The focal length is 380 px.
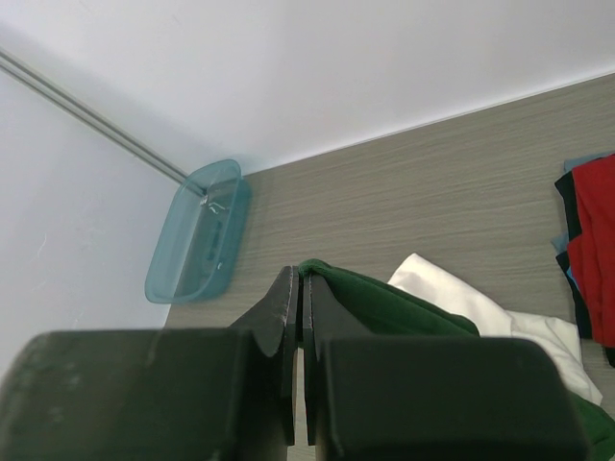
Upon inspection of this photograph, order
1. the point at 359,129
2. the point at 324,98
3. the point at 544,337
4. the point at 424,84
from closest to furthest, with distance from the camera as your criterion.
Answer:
the point at 544,337
the point at 424,84
the point at 324,98
the point at 359,129

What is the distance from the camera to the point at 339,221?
0.728m

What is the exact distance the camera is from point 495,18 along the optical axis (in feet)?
1.709

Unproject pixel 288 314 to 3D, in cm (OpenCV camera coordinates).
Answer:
(-0.5, 2.1, 9.2)

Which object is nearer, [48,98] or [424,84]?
[424,84]

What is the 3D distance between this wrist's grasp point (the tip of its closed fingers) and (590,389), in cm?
42.5

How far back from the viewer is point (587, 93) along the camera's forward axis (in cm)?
55.7

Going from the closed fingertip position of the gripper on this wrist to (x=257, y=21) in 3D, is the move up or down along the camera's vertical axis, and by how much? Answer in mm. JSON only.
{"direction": "up", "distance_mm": 347}

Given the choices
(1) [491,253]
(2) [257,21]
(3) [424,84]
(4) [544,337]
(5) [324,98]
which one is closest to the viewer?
(4) [544,337]

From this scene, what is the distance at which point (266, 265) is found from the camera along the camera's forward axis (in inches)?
31.18

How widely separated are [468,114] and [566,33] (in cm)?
17.6

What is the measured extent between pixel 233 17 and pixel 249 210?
0.431 metres

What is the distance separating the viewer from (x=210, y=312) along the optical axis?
83.0 cm

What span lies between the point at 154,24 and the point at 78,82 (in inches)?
11.02

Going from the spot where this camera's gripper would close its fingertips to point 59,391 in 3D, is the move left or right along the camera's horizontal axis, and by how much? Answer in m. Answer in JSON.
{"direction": "left", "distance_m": 0.018}

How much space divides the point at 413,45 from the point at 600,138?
297mm

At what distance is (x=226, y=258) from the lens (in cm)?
83.9

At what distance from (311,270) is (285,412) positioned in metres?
0.070

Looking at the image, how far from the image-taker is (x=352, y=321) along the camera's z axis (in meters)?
0.089

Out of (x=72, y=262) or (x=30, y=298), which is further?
(x=72, y=262)

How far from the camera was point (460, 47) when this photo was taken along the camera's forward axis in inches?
22.36

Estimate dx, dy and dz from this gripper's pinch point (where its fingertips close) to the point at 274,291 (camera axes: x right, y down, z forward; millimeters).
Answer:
(-7, 0, -40)

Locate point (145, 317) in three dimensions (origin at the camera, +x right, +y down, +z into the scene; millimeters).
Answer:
(-403, 216, 924)

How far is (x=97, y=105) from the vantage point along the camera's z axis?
84.5 cm

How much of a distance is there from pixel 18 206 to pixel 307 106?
2.000 ft

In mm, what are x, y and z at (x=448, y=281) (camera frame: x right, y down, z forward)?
(203, 76, 546)

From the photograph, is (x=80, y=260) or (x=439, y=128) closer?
(x=439, y=128)
